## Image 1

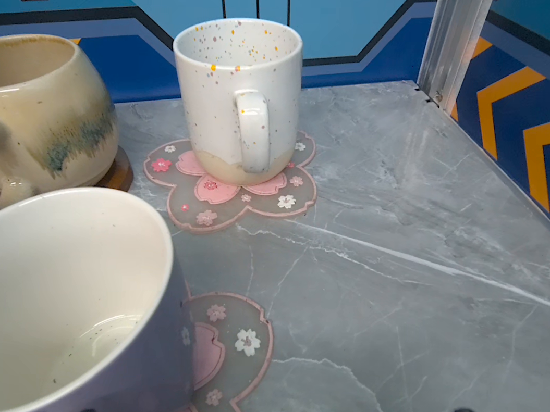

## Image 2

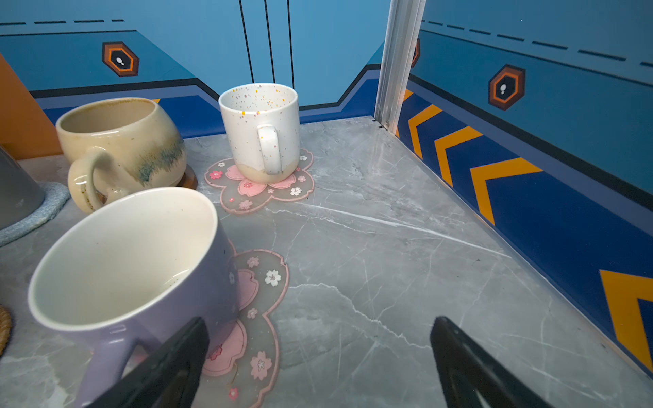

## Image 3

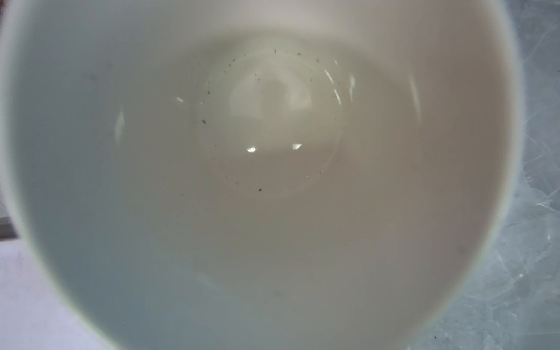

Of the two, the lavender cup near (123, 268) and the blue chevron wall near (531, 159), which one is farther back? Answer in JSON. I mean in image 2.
{"result": "blue chevron wall"}
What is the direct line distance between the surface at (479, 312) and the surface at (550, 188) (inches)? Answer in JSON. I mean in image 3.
{"result_in": 4.1}
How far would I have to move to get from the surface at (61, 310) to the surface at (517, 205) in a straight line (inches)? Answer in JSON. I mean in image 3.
{"result_in": 13.7}
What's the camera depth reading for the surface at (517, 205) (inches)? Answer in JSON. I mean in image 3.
{"result_in": 7.7}
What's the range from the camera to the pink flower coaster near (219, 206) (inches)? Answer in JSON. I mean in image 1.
{"result_in": 10.8}
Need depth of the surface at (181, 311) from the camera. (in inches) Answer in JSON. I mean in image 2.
{"result_in": 4.6}
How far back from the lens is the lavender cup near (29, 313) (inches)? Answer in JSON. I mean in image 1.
{"result_in": 6.3}
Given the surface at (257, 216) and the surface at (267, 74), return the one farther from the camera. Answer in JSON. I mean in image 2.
{"result": "surface at (267, 74)"}
